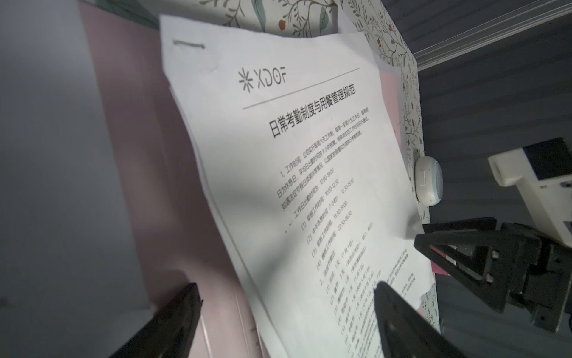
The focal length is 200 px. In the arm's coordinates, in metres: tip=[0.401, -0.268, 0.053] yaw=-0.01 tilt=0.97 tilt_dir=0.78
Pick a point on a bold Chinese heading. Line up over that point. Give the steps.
Bold Chinese heading: at (312, 111)
Spot straight below the gripper: (243, 280)
Gap right in the image ≈ 0.041 m
Gap up in the image ≈ 0.104 m
Image right, in the arm's axes = (cos(yaw), sin(yaw)) = (cos(-0.01), sin(-0.01)) = (1.000, -0.010)
Image up, in the arm's axes = (-sin(yaw), cos(yaw)) = (0.010, 1.000)
Move = gap right × image right + gap up × image up = 0.041 × (1.000, -0.010) + 0.104 × (0.010, 1.000) = (0.042, 0.104) m
New position = tip + move = (0.401, -0.268) + (0.042, 0.104) = (0.443, -0.164) m
Length of the move = √(0.042² + 0.104²) = 0.112 m
Lined up before moving (within 0.02 m)? 0.112 ≥ 0.02, so no
